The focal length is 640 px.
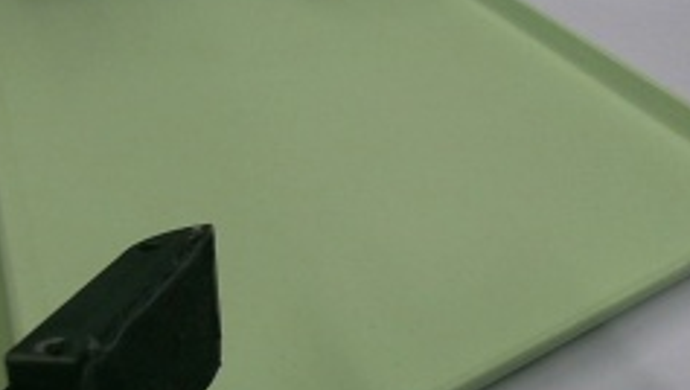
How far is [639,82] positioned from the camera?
27.2 centimetres

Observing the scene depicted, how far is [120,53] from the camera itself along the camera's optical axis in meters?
0.335

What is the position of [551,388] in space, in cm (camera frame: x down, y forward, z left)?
(5.6, 17.7, -6.0)

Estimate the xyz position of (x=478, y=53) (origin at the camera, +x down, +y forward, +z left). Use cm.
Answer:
(-7.1, 31.4, -6.8)

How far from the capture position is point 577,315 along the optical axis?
182 mm

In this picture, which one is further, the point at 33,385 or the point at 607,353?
the point at 607,353

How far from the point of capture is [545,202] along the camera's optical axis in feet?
0.760

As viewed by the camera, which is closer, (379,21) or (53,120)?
(53,120)

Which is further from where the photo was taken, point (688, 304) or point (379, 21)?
point (379, 21)

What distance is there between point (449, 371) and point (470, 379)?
1.3cm

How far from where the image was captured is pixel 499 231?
22.3 centimetres

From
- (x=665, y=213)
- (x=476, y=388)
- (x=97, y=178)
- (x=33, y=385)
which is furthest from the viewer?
(x=97, y=178)

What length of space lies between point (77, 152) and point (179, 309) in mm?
215

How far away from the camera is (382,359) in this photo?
0.188 meters

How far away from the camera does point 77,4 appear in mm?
382

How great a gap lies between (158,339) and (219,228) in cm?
16.0

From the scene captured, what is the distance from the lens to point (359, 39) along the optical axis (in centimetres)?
33.1

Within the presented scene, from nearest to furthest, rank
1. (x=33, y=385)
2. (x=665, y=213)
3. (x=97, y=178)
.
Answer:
(x=33, y=385)
(x=665, y=213)
(x=97, y=178)

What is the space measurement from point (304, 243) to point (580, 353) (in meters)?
0.100

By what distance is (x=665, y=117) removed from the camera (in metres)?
0.260

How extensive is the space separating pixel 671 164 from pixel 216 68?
0.212 m

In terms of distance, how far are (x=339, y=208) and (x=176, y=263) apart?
155mm

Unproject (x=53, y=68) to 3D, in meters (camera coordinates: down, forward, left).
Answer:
(-0.063, 0.329, 0.143)
